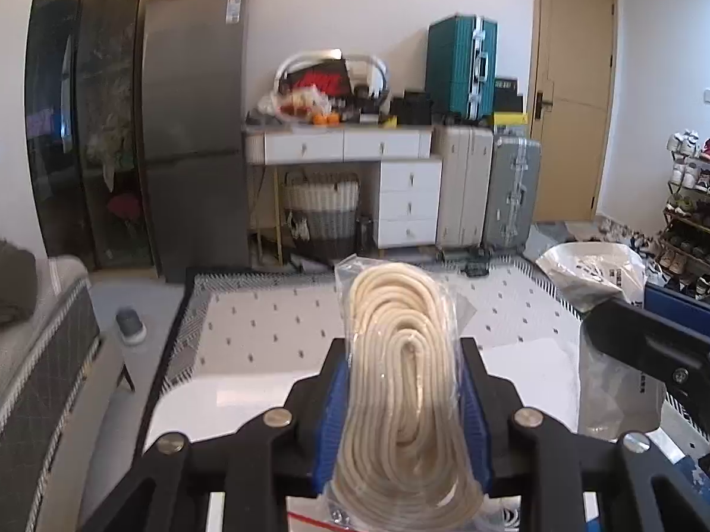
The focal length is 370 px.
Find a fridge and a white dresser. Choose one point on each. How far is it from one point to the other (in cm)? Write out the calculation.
Fridge: at (193, 37), depth: about 116.7 cm
White dresser: at (405, 189), depth: about 185.7 cm
Difference in the image plane: about 108.5 cm
Depth difference = 185.7 - 116.7 = 69.0 cm
Total distance = sqrt(difference in the image plane^2 + depth difference^2) = sqrt(108.5^2 + 69.0^2) = 128.6 cm
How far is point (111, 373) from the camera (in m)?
0.80
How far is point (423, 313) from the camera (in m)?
0.12
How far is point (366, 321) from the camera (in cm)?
11.3
